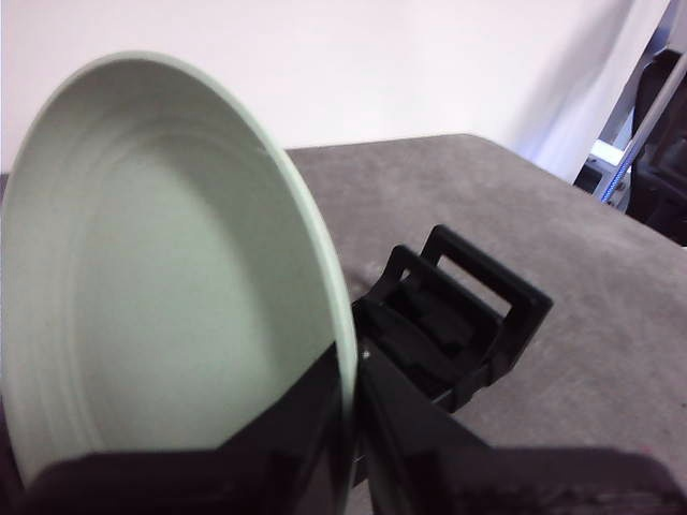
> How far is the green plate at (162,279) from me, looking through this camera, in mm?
About 185 millimetres from the camera.
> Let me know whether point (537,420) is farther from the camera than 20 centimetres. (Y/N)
Y
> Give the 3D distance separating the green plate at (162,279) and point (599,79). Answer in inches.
Somewhere around 51.2 inches.
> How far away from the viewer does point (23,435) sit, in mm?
Maybe 203 millimetres.
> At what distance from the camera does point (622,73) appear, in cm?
About 126.6 centimetres from the camera.
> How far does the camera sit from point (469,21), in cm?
I'd estimate 77.3 centimetres.
